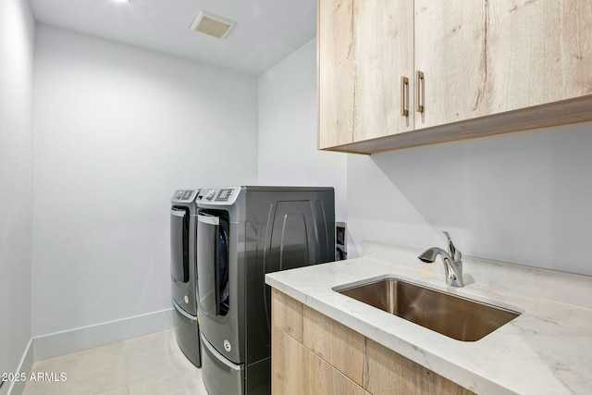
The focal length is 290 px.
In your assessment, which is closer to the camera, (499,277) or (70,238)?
(499,277)

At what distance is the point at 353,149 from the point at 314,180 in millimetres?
865

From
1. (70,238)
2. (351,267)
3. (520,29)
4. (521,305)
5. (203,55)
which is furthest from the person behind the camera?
(203,55)

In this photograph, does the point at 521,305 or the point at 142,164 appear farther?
the point at 142,164

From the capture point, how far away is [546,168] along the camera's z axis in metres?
1.10

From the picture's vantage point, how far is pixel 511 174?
1.19m

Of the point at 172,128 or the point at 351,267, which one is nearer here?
the point at 351,267

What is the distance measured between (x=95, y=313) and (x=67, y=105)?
170 centimetres

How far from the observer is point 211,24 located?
87.7 inches

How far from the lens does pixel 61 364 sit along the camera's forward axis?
7.11 feet

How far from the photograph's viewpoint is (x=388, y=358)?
832 mm

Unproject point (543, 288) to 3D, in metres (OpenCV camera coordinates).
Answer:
(0.90, 0.33, 1.08)

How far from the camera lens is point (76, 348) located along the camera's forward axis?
2352 mm

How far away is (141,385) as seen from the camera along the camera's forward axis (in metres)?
1.94

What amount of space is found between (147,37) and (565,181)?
2.89 meters

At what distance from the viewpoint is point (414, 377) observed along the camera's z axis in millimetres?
767

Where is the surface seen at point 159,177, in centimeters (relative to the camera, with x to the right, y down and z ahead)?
(-126, -19, 272)

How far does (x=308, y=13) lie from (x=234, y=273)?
6.08 feet

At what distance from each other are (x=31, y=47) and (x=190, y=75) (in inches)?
45.4

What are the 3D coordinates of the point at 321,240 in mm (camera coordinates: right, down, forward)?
(166, 283, 1919)

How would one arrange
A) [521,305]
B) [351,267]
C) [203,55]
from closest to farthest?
[521,305], [351,267], [203,55]

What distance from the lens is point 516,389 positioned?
573 millimetres

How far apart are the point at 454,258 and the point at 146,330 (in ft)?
8.61
